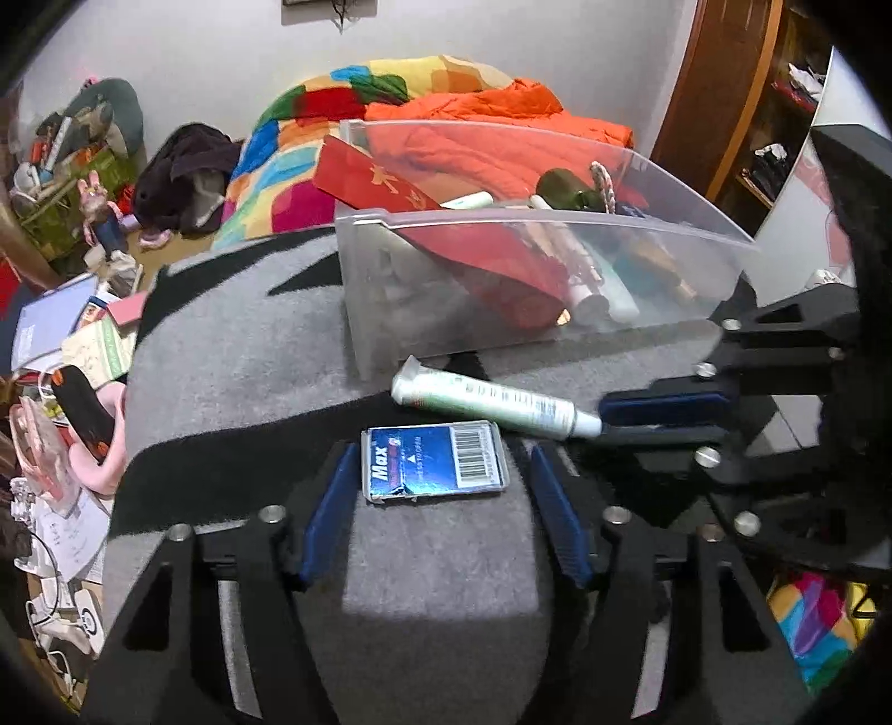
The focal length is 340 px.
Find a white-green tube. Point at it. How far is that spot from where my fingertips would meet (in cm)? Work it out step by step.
Where the fingertips would meet: pixel (445, 449), depth ≈ 13.1 cm
White-green tube: pixel (491, 403), depth ≈ 13.2 cm
Forward = object depth - fingertip depth = 13.2 - 13.1 = 0.1 cm
Right of the fingertips ≈ 1.8 cm
Down from the fingertips ≈ -1.8 cm
Total distance = √(forward² + right² + down²) = √(0.1² + 1.8² + (-1.8)²) = 2.5 cm
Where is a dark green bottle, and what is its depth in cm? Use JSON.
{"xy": [569, 187], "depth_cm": 22.6}
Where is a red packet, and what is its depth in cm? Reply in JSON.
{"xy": [391, 179], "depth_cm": 12.5}
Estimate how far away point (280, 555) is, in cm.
6.3
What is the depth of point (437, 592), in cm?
9.4
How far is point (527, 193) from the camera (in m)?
0.26
